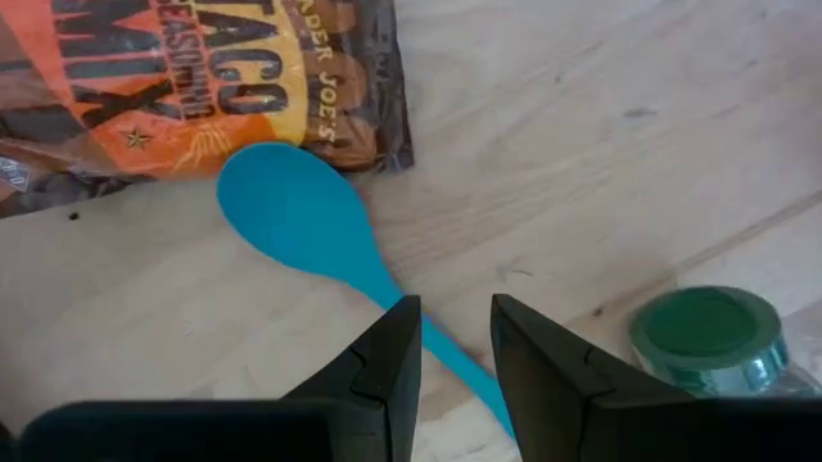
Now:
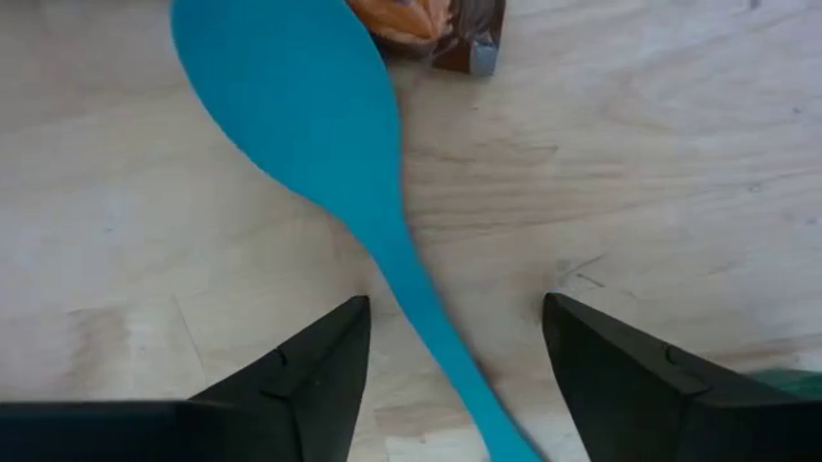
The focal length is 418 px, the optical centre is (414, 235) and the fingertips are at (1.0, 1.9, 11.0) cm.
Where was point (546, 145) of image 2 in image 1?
[462, 195]
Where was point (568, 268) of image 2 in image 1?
[504, 269]
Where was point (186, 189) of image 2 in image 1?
[232, 293]
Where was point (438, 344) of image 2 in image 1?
[436, 346]
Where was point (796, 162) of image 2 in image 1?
[622, 160]
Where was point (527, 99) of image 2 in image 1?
[440, 171]
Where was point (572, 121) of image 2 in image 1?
[473, 176]
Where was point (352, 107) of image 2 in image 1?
[333, 210]
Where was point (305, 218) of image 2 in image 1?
[319, 290]
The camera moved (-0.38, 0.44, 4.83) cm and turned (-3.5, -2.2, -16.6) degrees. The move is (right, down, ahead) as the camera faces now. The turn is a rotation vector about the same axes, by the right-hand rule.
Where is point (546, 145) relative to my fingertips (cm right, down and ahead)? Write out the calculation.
Match in image 1: (462, 195)
Lens distortion: small
With the camera's turn undone = (462, 195) rotated by (3.5, 2.2, 16.6) degrees = (492, 187)
Shift in x = 492 - 546 = -54 px
Pixels from centre = 492 - 414 = 78 px
Depth = (focal length * move right - pixels from centre * move ahead) / shift = (418 * (-0.38) - 78 * 4.83) / (-54) = (-158.84 - 376.74) / (-54) = -535.58 / (-54) = 9.9 cm
Right of the camera = (x - centre x) * depth / focal length = (546 - 414) * 9.9 / 418 = 3.1 cm
Down from the camera = (y - centre y) * depth / focal length = (145 - 235) * 9.9 / 418 = -2.1 cm
From the fingertips = (right, down, depth) - fingertips = (3.1, -2.1, 9.9) - (1.0, 1.9, 11.0) = (2.1, -4.0, -1.1) cm
Between the fingers? no
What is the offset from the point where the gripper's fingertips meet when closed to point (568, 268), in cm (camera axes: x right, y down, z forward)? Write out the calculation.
Match in image 1: (504, 269)
Lens distortion: small
With the camera's turn undone = (504, 269) rotated by (3.5, 2.2, 16.6) degrees = (510, 271)
Shift in x = 510 - 568 = -58 px
Pixels from centre = 510 - 414 = 96 px
Depth = (focal length * move right - pixels from centre * move ahead) / shift = (418 * (-0.38) - 96 * 4.83) / (-58) = (-158.84 - 463.68) / (-58) = -622.52 / (-58) = 10.7 cm
Right of the camera = (x - centre x) * depth / focal length = (568 - 414) * 10.7 / 418 = 3.9 cm
Down from the camera = (y - centre y) * depth / focal length = (268 - 235) * 10.7 / 418 = 0.8 cm
From the fingertips = (right, down, depth) - fingertips = (3.9, 0.8, 10.7) - (1.0, 1.9, 11.0) = (2.9, -1.1, -0.3) cm
Between the fingers? maybe
